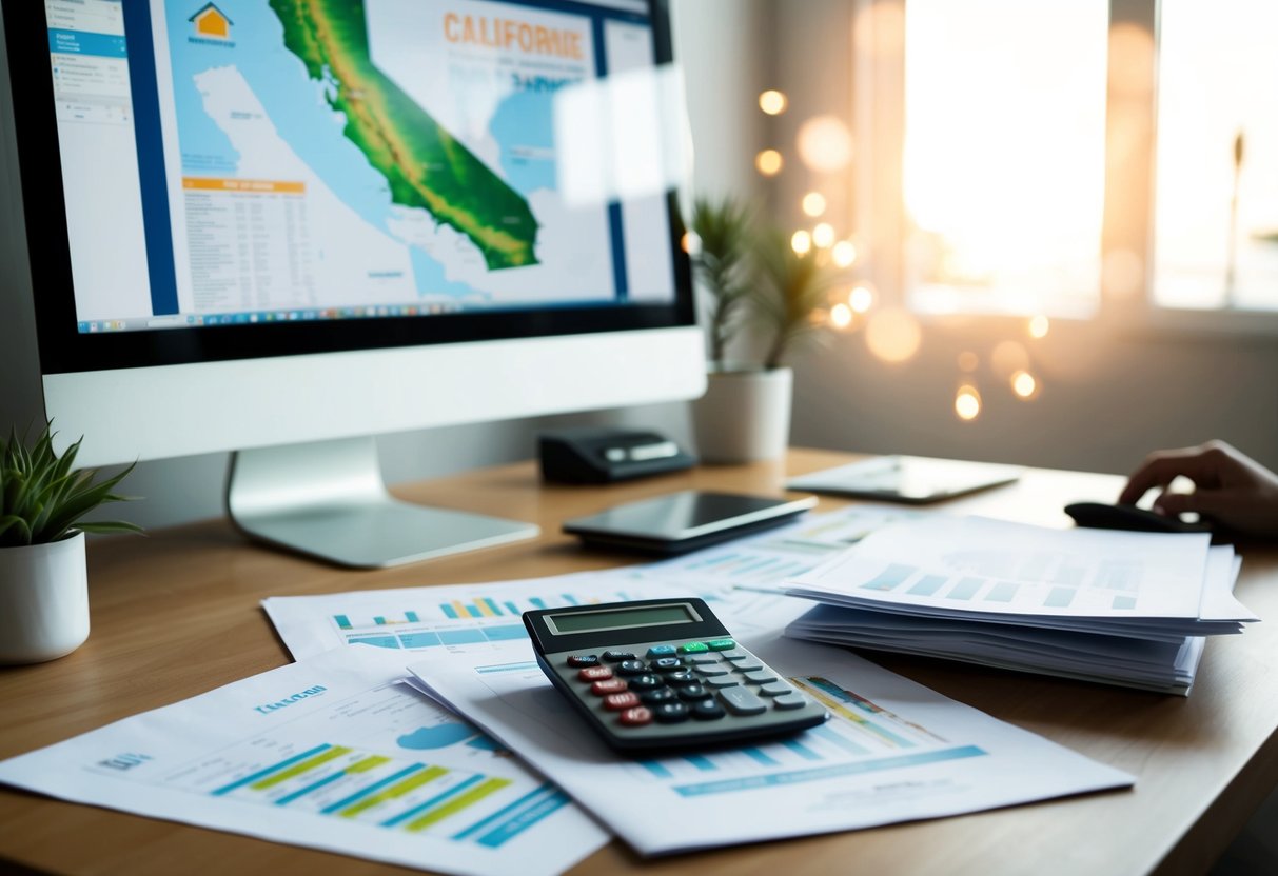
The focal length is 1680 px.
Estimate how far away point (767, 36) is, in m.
1.84
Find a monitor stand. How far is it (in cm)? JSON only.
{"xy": [347, 508], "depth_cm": 113.7}
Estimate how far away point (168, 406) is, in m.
0.95
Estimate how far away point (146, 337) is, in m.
0.95
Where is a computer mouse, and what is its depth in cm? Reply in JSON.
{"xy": [1127, 519], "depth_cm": 105.0}
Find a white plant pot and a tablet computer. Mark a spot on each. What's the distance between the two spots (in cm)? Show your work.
White plant pot: at (744, 415), depth ~ 137.4 cm
Tablet computer: at (686, 521), depth ~ 106.9 cm
Difference in the image plane ~ 9.1 cm
Depth difference = 137.4 - 106.9 = 30.5 cm
Total distance = sqrt(difference in the image plane**2 + depth difference**2) = sqrt(9.1**2 + 30.5**2) = 31.8 cm
